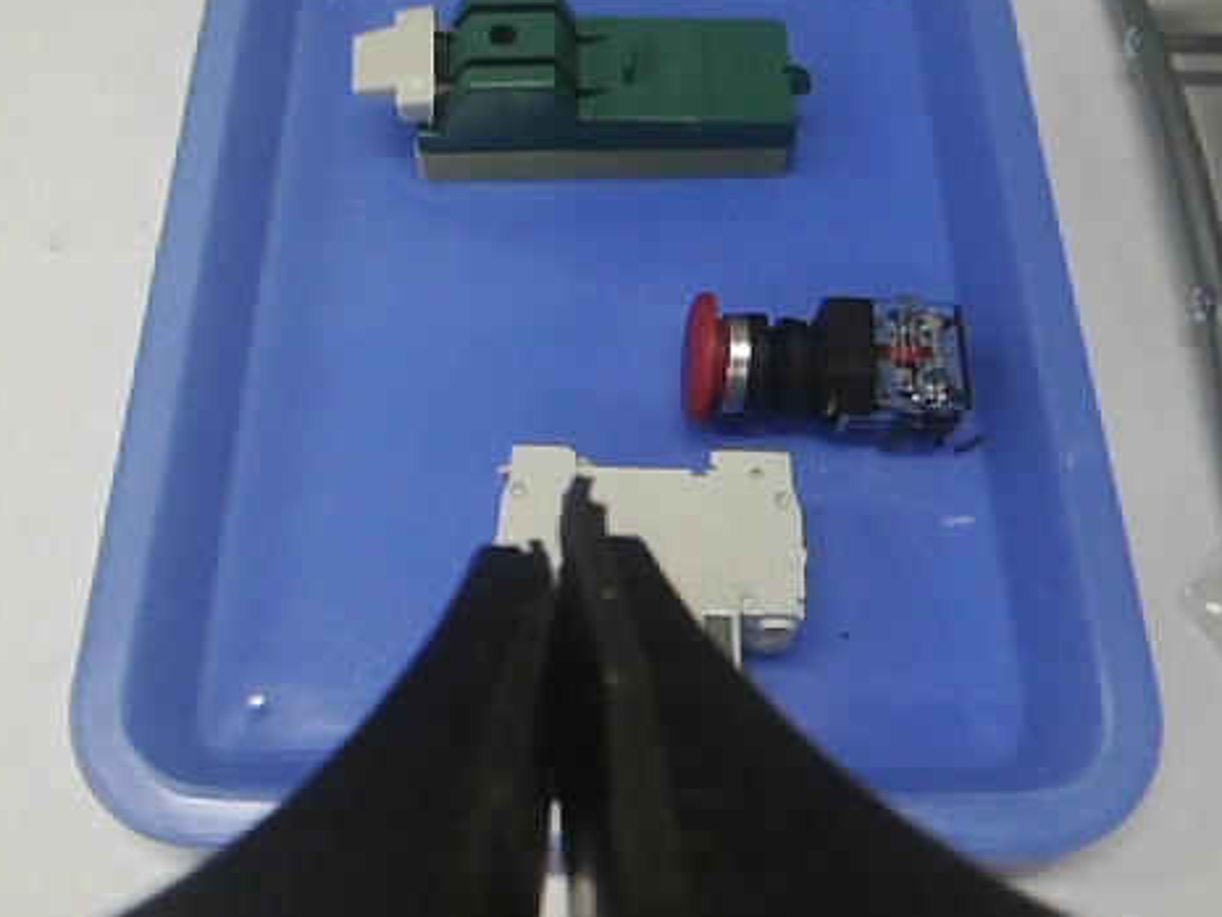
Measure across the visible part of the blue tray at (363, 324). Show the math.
Real size ≈ 26.2 cm
Edges: (143, 339), (1084, 354)
Size in pixels = √((1084 − 143)² + (354 − 339)²) = 941 px
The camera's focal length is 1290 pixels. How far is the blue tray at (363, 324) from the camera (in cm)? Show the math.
Distance = focal length × real size ÷ size in pixels = 1290 × 26.2 ÷ 941 = 35.9 cm
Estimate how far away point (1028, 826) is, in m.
0.296
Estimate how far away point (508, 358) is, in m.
0.390
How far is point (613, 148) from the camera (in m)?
0.405
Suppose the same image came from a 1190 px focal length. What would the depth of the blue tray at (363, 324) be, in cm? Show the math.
Distance = focal length × real size ÷ size in pixels = 1190 × 26.2 ÷ 941 = 33.1 cm
